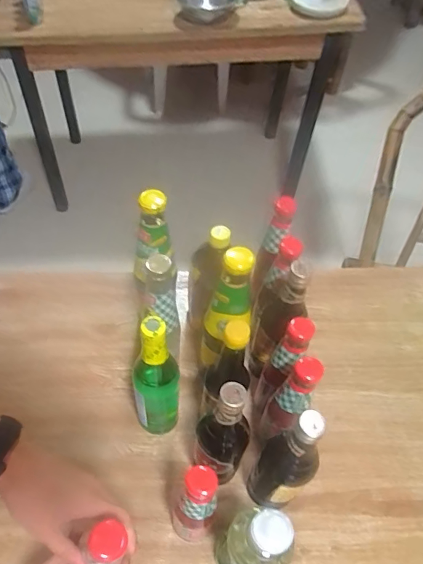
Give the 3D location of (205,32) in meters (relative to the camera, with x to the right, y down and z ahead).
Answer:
(-0.042, -0.760, 1.601)

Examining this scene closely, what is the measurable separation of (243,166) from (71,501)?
2.244 metres

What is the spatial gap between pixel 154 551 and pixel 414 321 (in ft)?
1.985

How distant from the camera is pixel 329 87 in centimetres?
259.3

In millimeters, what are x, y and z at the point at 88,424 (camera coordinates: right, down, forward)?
(-203, 236, 657)

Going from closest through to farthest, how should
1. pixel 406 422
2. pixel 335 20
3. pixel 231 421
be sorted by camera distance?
pixel 231 421 < pixel 406 422 < pixel 335 20

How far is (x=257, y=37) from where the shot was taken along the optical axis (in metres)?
1.606

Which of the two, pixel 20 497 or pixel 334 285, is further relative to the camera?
pixel 334 285

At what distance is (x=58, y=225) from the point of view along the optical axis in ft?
7.354

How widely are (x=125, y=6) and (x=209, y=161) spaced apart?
881 mm

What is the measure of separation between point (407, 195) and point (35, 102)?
5.131ft

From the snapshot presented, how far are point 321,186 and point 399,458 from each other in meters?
1.861

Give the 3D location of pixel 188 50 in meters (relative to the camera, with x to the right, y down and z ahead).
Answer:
(-0.098, -0.736, 1.654)

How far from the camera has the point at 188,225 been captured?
7.638 ft

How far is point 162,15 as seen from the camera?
1.566 meters

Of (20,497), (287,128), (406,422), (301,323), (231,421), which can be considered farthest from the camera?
(287,128)

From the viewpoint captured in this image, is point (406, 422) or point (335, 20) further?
point (335, 20)

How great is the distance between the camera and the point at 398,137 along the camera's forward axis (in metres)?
1.214

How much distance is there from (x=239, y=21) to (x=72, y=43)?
0.525 meters

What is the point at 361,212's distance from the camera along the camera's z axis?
7.211ft

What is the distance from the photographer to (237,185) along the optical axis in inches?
94.81

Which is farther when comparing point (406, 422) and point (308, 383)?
point (406, 422)

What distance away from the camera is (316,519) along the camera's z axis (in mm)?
582
